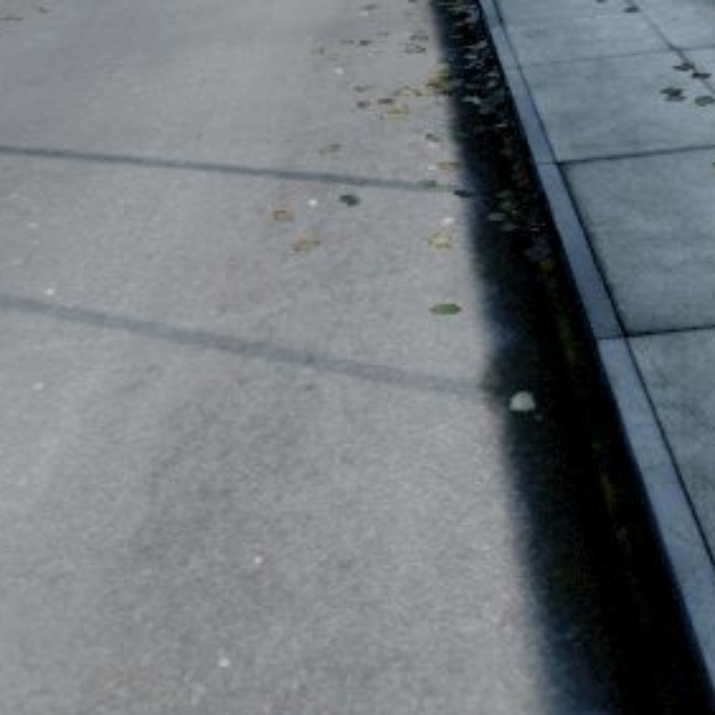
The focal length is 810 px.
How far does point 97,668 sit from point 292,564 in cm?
76

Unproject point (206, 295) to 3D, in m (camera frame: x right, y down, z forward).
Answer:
(-0.89, -0.40, 4.96)

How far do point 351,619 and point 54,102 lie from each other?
6732mm

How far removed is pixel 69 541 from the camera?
3.65 m

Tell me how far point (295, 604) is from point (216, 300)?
219 cm

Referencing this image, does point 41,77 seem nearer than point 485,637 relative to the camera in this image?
No

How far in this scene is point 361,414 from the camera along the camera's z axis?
3953 mm

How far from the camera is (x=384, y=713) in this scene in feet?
9.33

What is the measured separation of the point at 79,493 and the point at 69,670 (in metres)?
0.88

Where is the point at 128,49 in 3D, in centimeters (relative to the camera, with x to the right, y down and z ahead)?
(-260, -356, 919)

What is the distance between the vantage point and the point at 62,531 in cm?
370

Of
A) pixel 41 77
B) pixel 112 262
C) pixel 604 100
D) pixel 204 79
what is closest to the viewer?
pixel 112 262

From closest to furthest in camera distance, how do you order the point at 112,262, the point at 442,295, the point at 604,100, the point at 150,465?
the point at 150,465 < the point at 442,295 < the point at 112,262 < the point at 604,100

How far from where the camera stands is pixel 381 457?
12.2ft

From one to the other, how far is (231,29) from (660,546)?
822 centimetres

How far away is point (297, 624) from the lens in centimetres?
315

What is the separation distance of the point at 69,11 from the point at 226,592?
10063 mm

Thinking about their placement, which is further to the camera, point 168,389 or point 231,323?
point 231,323

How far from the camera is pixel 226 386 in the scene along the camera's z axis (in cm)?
427

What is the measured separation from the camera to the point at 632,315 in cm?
388

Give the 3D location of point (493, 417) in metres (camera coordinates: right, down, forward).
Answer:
(0.64, 0.26, 3.80)

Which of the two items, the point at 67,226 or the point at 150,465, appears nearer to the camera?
the point at 150,465

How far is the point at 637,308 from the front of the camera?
154 inches
